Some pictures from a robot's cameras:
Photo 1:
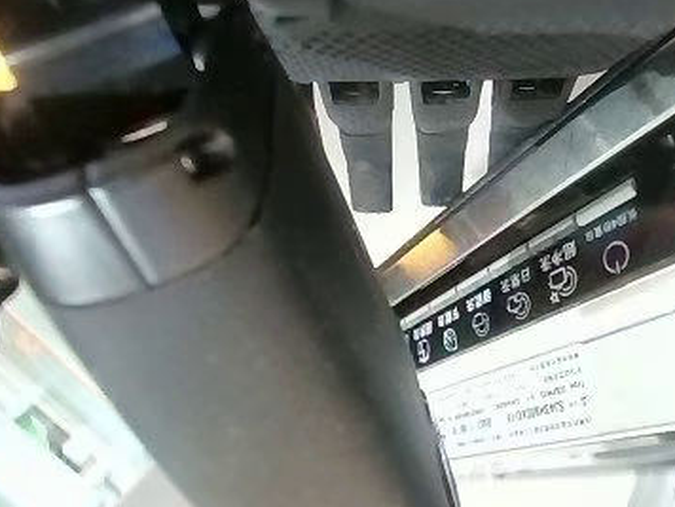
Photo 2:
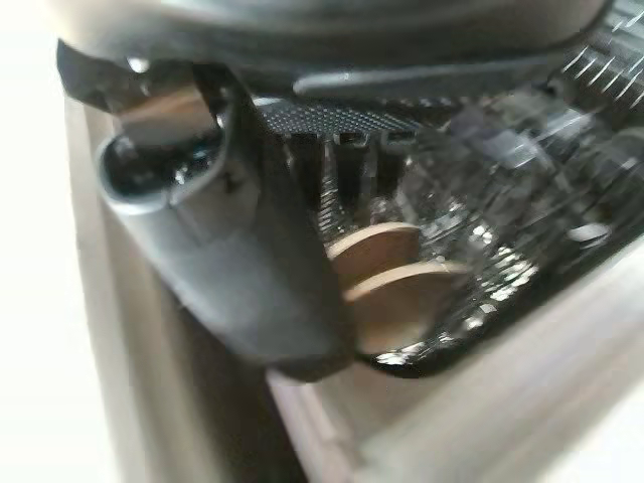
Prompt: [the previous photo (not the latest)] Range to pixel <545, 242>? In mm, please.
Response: 178 millimeters

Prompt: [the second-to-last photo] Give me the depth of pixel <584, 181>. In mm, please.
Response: 161 millimeters

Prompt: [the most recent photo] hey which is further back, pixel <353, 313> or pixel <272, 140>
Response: pixel <353, 313>

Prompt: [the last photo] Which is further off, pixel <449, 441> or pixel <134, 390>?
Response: pixel <134, 390>

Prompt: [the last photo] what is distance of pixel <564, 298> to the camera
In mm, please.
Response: 103 millimeters

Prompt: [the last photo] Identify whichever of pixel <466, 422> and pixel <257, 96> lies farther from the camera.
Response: pixel <466, 422>

